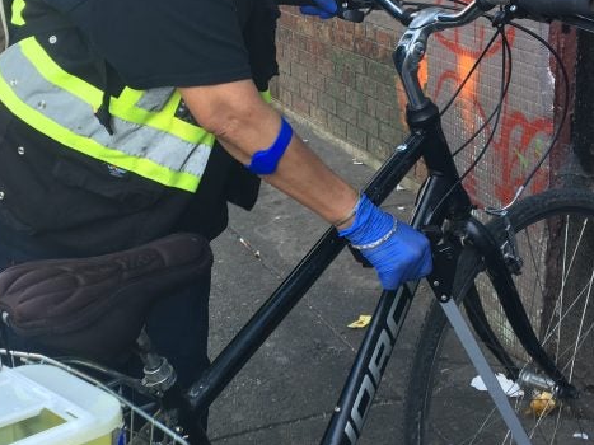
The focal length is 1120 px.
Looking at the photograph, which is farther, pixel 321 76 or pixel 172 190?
pixel 321 76

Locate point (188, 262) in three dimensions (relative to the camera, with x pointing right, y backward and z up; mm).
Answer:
(-204, -2112, -76)

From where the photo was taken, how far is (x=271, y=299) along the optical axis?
91.1 inches

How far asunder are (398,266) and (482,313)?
56 centimetres

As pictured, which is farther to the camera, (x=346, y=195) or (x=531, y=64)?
(x=531, y=64)

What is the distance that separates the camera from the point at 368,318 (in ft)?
13.8

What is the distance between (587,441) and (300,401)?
92 cm

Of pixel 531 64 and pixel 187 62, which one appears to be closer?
pixel 187 62

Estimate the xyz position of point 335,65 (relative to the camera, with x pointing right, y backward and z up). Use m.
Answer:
(0.20, -5.90, 0.83)

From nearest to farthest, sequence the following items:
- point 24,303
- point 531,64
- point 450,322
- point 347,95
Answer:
point 24,303 < point 450,322 < point 531,64 < point 347,95

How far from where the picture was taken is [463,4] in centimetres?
250

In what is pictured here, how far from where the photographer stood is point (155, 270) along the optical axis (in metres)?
2.06

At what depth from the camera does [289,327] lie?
4.21 metres

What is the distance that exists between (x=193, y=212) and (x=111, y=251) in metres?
0.22

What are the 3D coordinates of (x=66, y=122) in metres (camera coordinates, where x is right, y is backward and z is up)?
(-0.44, -2.13, 0.19)

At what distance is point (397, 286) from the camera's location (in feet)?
7.45

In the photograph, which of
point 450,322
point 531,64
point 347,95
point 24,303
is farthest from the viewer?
point 347,95

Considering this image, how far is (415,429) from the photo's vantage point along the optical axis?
2.55m

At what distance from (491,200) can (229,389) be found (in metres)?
1.08

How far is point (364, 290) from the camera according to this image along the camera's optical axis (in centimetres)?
445

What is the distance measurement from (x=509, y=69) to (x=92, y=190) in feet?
3.15

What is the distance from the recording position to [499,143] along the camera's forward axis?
3.66 meters

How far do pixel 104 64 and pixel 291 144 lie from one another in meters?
0.38
